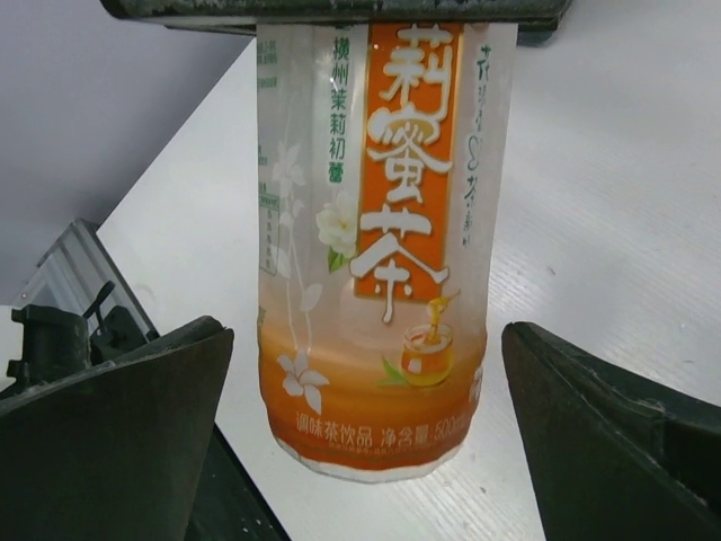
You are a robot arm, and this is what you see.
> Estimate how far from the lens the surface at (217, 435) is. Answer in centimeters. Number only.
46.7
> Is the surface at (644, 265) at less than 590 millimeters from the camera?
yes
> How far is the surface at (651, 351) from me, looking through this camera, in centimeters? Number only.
32.4
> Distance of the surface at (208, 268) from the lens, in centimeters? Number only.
54.6
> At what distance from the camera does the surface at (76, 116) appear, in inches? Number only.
24.4
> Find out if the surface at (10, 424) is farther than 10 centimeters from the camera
no
